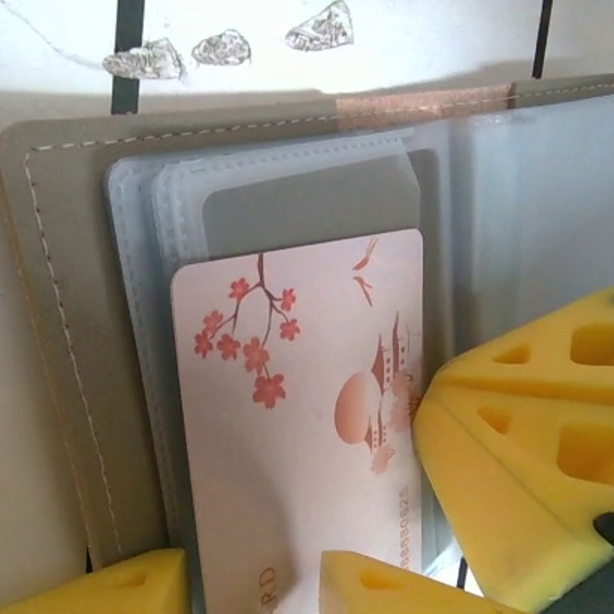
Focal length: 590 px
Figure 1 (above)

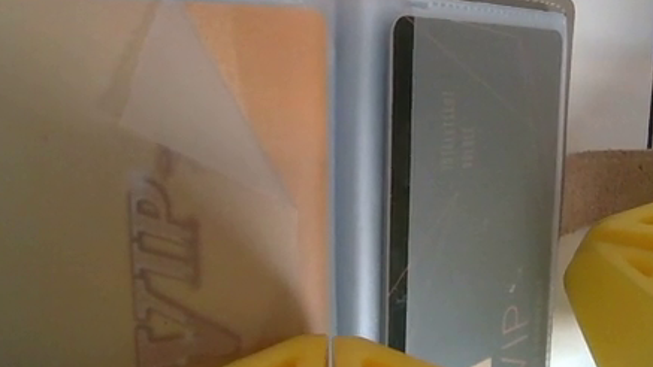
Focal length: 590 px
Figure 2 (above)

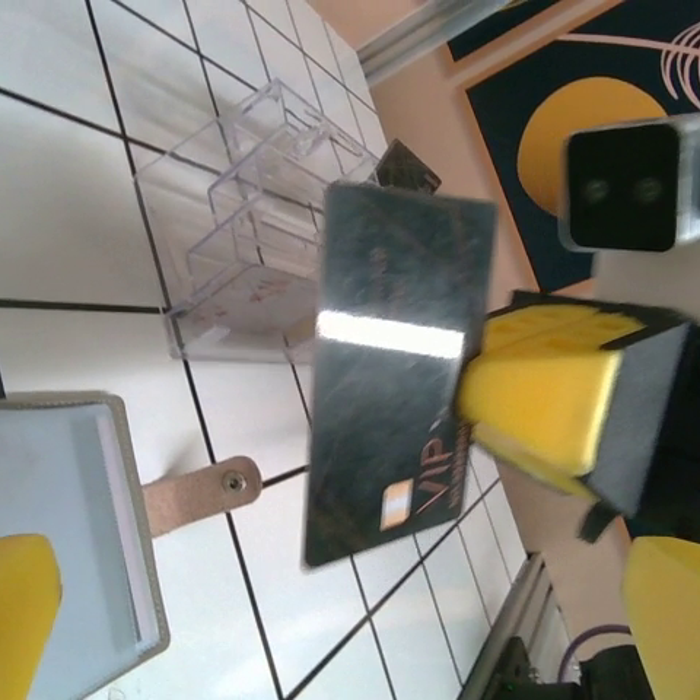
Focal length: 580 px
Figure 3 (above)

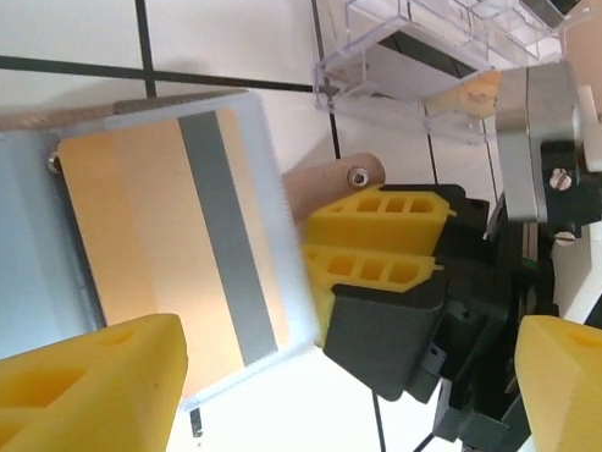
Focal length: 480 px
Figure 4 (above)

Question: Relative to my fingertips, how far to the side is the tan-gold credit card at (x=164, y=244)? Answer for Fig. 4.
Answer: Left: 57 millimetres.

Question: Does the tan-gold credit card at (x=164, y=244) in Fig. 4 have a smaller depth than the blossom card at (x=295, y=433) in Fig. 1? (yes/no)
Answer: No.

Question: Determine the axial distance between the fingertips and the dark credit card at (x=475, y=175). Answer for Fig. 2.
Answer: 32 millimetres.

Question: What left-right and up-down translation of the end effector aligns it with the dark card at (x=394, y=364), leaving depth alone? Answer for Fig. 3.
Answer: Right: 12 millimetres, up: 12 millimetres.

